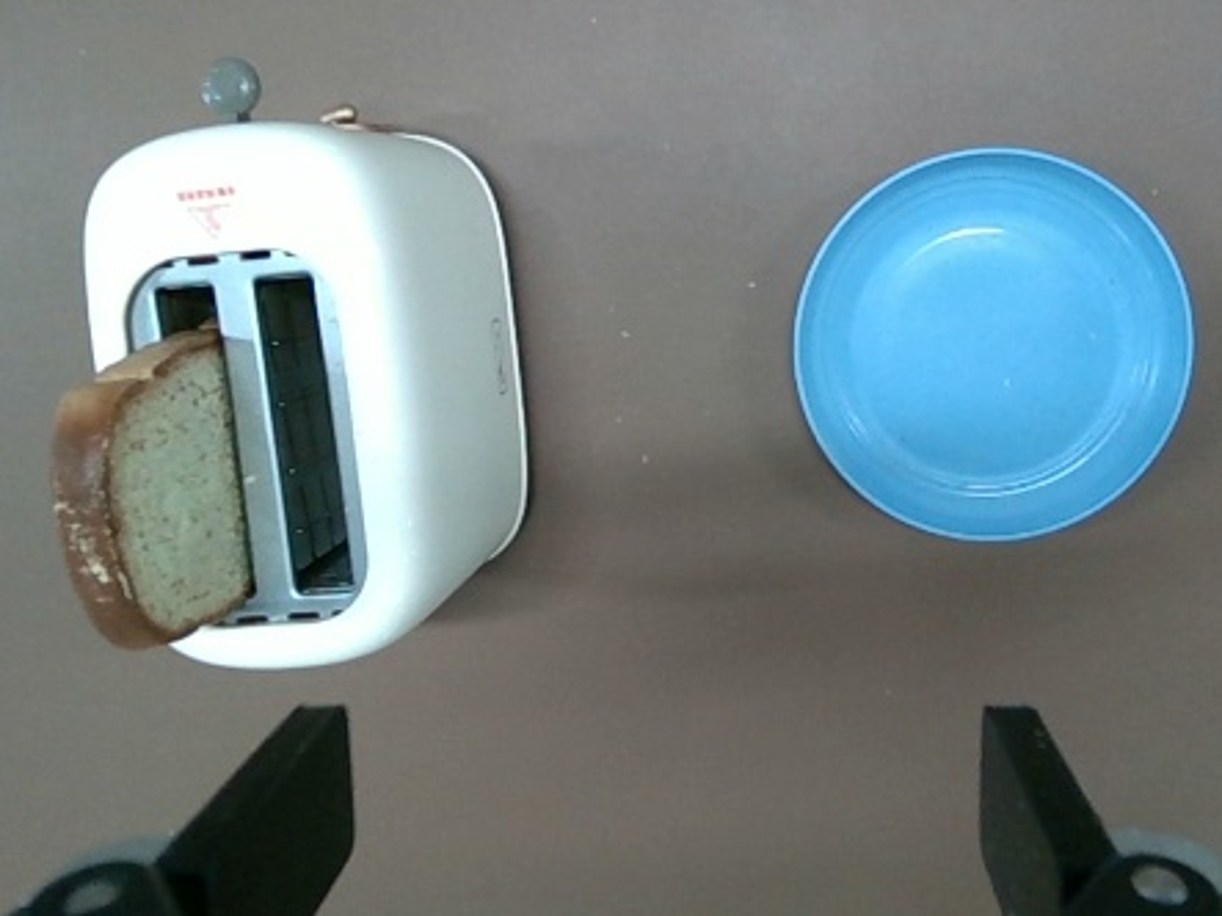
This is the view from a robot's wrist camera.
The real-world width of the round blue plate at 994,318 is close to 19.5 centimetres.
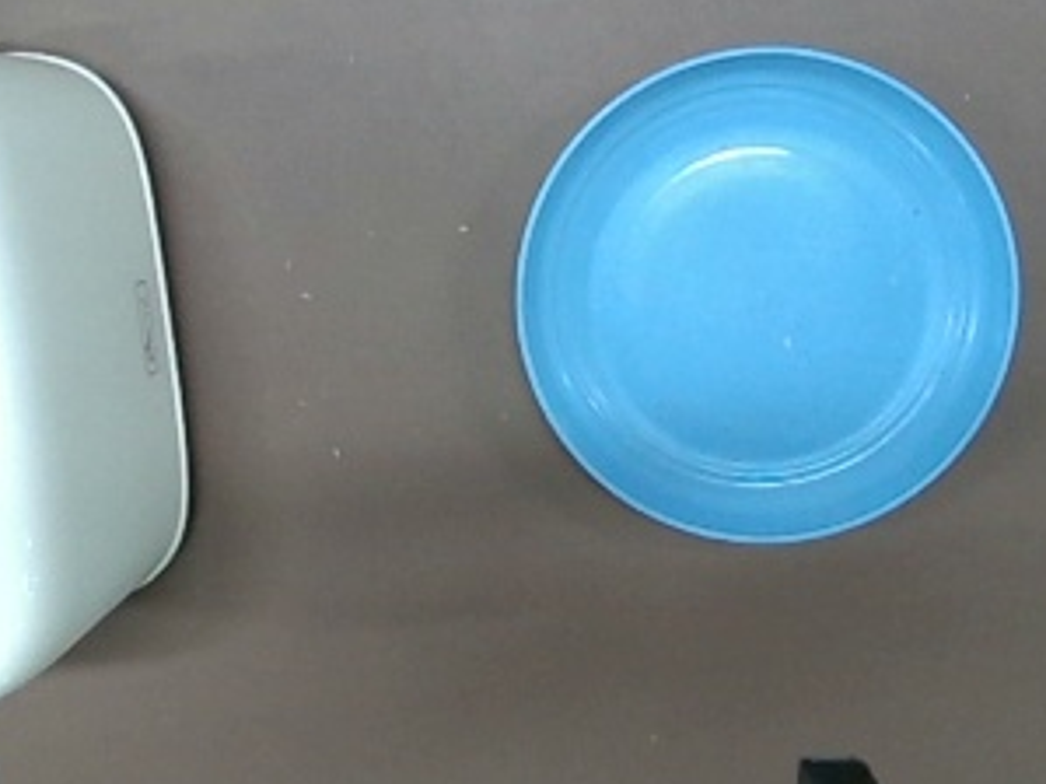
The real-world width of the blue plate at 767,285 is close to 19.5 centimetres.
